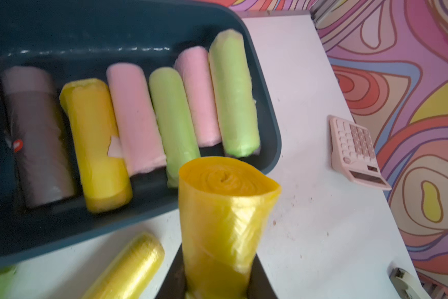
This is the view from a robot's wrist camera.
Which would a lidar pulse from the camera bounce back from later: the pink calculator or the thin yellow roll at (117, 289)?
the pink calculator
If they were matching objects, which would take up fewer pixels in this wrist-camera shot, the thin yellow roll at (117, 289) or the pink calculator?
the pink calculator
If something were placed exactly halfway between the thin yellow roll at (117, 289) and the light green roll at (232, 81), would it appear to the left of the thin yellow roll at (117, 289)?
no
Which direction, left or right in the image, do you nudge the pink calculator to move it nearer the light green roll at (232, 81)?
left
If this photo were rotated 180 degrees, which side would the pink calculator be on, right or left?
left
